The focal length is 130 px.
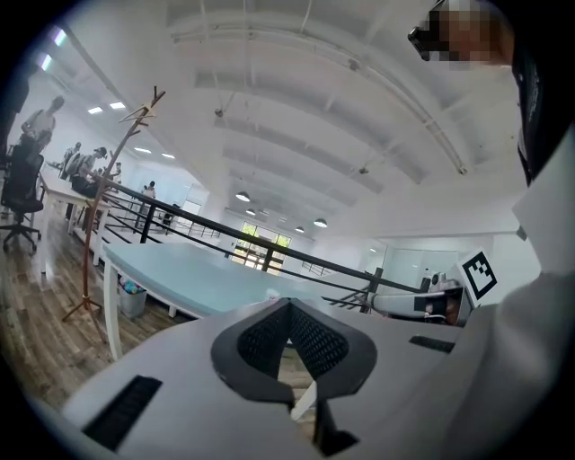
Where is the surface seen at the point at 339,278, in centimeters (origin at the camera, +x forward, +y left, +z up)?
(308.0, -125.4, -115.2)

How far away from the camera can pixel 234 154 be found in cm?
446.8

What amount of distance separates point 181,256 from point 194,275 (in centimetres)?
27.6

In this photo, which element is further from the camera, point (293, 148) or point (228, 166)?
point (228, 166)

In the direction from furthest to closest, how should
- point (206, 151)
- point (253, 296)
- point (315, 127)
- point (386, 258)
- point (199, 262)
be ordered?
point (386, 258), point (206, 151), point (315, 127), point (199, 262), point (253, 296)

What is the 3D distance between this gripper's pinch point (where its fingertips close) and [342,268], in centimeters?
158.4

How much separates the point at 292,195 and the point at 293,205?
81.5 cm

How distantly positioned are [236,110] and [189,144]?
1.577 meters

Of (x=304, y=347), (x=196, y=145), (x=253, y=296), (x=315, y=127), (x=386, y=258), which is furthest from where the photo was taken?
(x=386, y=258)

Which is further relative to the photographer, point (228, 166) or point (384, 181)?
point (228, 166)

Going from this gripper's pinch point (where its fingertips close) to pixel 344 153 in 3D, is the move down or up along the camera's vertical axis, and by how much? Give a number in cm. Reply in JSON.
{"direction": "up", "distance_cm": 209.9}

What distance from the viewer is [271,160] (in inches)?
171.58

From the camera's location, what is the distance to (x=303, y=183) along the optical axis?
4905mm

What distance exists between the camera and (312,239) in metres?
7.152

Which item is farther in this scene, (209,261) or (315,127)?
(315,127)

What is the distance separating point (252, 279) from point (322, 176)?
4.302 m

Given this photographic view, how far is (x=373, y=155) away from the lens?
2794 millimetres

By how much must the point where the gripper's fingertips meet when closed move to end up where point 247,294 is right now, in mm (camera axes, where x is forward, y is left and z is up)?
(513, 205, -262)

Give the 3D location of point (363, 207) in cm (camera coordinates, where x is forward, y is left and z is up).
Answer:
(462.1, -281.8, 87.7)

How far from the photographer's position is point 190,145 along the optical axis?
9.701ft

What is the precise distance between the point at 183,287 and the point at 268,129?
4.081 metres

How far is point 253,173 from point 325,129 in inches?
135.67

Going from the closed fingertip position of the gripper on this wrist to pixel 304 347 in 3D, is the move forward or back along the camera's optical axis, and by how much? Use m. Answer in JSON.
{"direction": "back", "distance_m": 0.031}

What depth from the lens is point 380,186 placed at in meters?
3.619

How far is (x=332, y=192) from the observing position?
485.8 cm

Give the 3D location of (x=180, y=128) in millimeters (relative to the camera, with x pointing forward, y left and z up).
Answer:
(2288, 2576, 2452)

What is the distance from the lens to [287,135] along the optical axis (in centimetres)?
324.8
